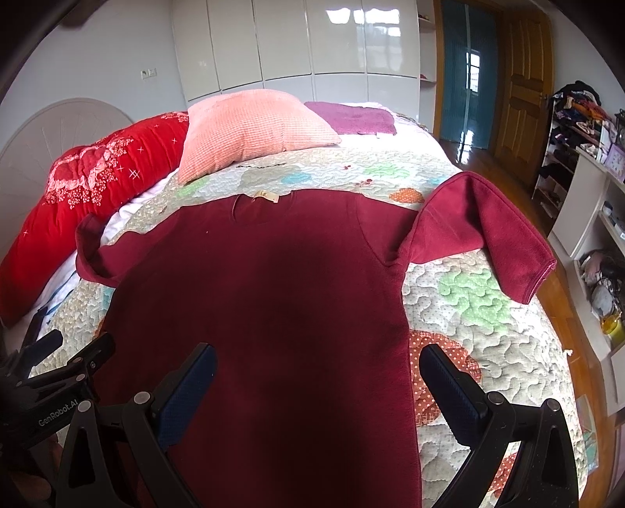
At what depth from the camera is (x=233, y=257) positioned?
287 millimetres

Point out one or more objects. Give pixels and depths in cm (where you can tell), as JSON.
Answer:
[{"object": "wood floor", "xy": [469, 153], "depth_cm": 206.9}, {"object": "shiny white cupboard doors", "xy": [313, 42]}, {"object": "blue door", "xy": [465, 74]}]

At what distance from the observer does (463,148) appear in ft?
7.144

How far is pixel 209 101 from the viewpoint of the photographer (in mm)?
534

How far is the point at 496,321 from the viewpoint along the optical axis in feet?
0.632

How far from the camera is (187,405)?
0.075 meters

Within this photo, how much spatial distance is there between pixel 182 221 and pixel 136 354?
0.246 metres

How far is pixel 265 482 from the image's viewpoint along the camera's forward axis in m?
0.120

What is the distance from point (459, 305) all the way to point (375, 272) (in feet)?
0.316

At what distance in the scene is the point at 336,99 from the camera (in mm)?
1561

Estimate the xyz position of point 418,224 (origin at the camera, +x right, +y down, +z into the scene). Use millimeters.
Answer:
(111, -57, 237)

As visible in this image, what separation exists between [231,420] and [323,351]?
0.094 m

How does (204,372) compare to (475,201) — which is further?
(475,201)

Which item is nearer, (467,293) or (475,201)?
(467,293)

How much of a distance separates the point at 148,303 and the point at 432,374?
29.5cm

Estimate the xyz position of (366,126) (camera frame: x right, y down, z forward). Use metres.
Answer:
(0.164, -0.468, 0.630)

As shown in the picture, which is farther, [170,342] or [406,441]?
[170,342]

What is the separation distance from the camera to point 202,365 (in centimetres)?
9.3
